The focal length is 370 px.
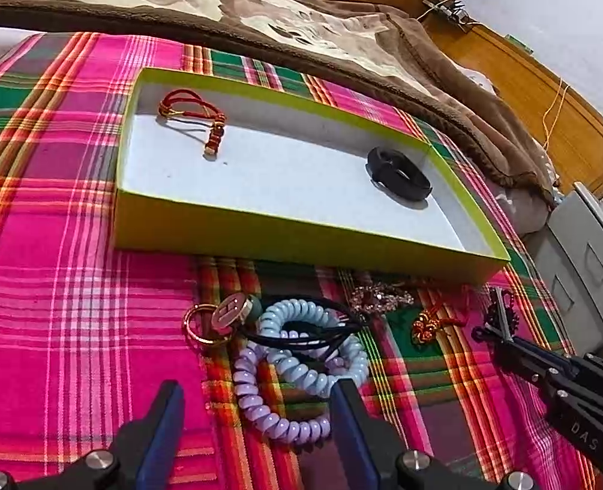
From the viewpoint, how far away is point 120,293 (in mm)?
142

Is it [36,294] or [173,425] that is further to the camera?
[36,294]

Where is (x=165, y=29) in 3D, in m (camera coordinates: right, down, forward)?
(-0.183, -0.322, 0.447)

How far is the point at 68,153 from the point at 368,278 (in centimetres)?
19.7

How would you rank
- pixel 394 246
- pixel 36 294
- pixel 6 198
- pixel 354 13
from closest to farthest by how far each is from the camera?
pixel 36 294, pixel 6 198, pixel 394 246, pixel 354 13

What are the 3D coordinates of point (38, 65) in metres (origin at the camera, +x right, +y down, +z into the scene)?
(-0.221, -0.170, 0.236)

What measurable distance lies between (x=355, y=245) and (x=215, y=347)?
0.09 meters

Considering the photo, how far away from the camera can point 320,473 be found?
0.418 feet

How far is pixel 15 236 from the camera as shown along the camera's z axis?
134 mm

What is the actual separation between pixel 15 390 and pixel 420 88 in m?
1.26

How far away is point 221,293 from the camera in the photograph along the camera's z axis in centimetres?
16.7

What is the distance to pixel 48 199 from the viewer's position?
156 mm

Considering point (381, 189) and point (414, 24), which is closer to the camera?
point (381, 189)

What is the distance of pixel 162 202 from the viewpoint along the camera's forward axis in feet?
0.47

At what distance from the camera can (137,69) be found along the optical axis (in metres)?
0.29

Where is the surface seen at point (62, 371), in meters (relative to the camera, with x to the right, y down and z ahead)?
(-0.088, 0.045, 0.109)

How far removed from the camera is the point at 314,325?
0.17 metres

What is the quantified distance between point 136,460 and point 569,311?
1.11 meters

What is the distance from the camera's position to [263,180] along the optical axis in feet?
0.78

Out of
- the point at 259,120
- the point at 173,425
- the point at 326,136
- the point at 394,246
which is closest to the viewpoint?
the point at 173,425

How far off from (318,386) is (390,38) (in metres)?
1.68

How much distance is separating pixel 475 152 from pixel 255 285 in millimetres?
716

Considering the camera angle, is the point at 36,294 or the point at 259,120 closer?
the point at 36,294
